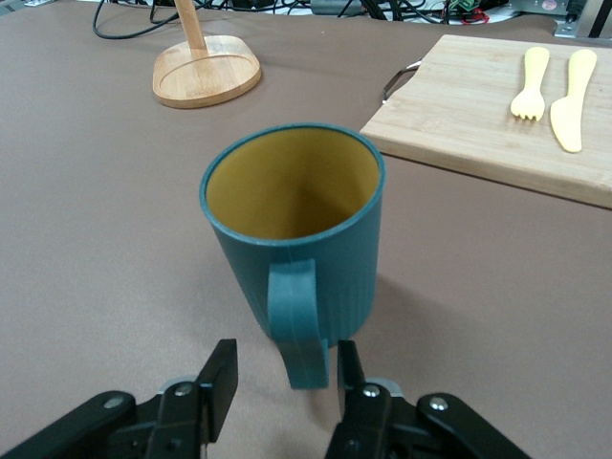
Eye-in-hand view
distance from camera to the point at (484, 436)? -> 0.093 metres, roughly.
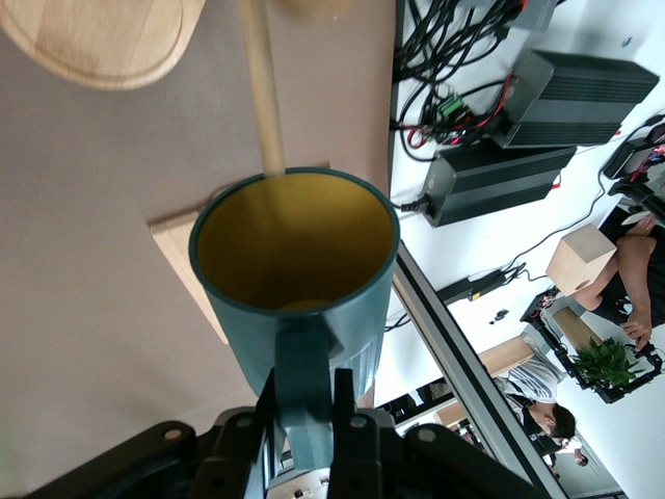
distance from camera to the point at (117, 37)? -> 0.321 metres, roughly.
